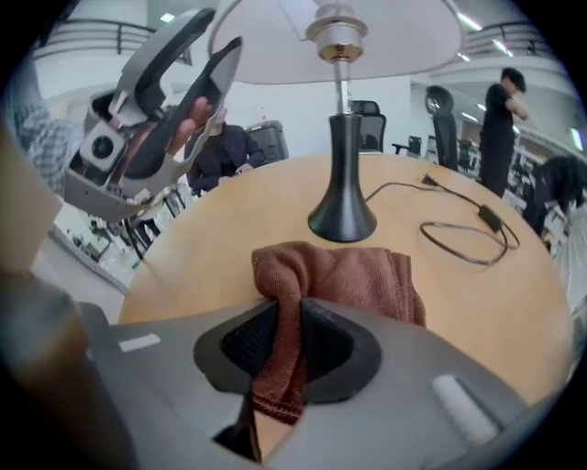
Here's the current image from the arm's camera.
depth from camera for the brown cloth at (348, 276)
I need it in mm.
About 102 mm

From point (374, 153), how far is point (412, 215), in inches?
About 20.3 in

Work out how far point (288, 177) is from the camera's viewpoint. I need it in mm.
About 386 mm

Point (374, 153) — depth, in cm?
About 52.4 cm

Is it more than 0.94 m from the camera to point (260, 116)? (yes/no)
Yes

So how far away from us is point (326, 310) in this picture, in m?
About 0.082 m

